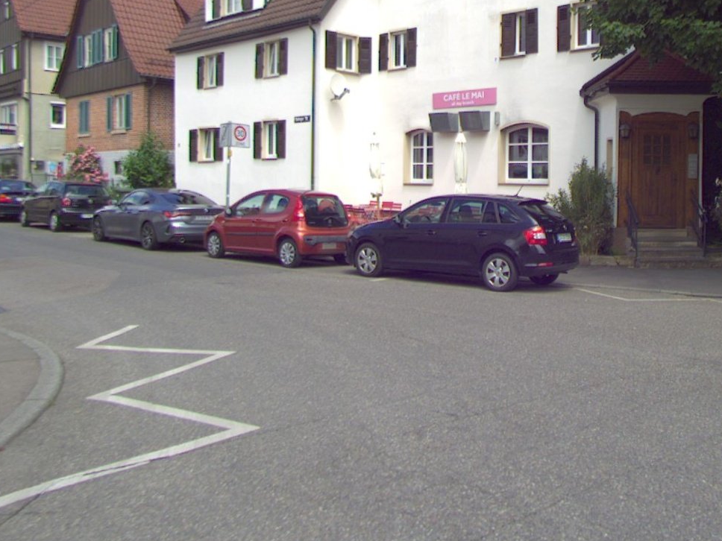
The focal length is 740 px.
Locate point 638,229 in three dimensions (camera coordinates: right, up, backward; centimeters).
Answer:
(579, 78, -1492)

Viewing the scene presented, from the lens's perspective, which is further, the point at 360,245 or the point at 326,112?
the point at 326,112

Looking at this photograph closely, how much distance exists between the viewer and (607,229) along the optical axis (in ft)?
48.7

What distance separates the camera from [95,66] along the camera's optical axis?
32.0m

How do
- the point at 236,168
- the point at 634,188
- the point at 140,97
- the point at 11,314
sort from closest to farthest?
1. the point at 11,314
2. the point at 634,188
3. the point at 236,168
4. the point at 140,97

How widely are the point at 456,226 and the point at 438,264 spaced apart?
2.30ft

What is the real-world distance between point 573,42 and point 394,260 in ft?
25.6

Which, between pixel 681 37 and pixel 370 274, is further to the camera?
pixel 370 274

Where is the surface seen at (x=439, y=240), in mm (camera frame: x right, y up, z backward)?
(1285, 469, -11915)

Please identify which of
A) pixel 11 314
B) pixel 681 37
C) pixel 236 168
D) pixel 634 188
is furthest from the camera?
pixel 236 168

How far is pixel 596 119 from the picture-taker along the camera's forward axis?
1630 cm

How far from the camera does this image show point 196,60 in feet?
84.3

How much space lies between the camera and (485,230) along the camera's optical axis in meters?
11.4

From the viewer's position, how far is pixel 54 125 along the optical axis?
40.3 meters

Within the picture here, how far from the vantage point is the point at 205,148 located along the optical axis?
25982 millimetres

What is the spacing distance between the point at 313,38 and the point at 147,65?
10.7 m

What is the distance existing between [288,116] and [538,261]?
41.8 ft

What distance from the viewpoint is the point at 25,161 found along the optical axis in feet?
130

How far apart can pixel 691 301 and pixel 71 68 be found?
31002mm

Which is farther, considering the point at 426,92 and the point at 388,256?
the point at 426,92

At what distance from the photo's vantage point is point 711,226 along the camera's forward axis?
16.2 metres

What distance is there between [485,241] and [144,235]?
928cm

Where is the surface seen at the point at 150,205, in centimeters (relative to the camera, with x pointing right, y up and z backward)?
(-476, 146, -1739)
